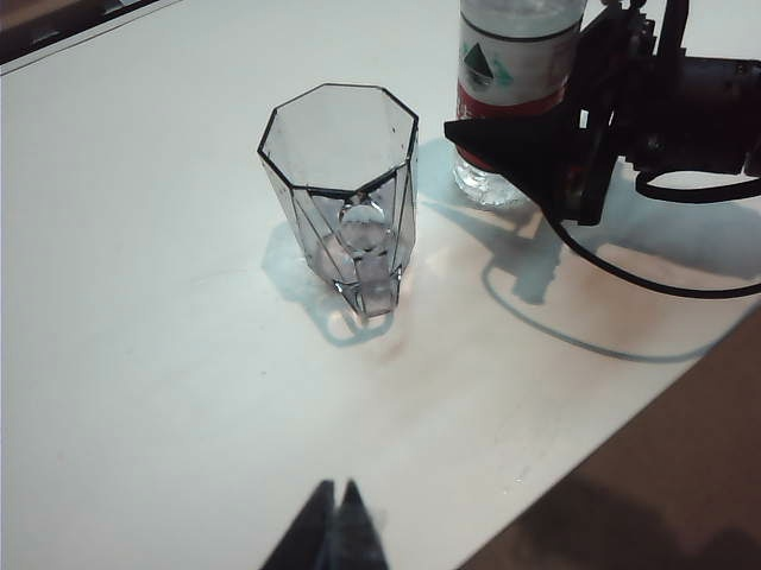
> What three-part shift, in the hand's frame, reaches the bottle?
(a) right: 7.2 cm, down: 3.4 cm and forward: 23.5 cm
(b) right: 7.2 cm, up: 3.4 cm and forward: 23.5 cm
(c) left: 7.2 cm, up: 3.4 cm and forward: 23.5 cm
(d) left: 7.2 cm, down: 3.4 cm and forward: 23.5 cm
(b)
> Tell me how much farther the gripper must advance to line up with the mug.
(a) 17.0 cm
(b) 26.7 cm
(a)
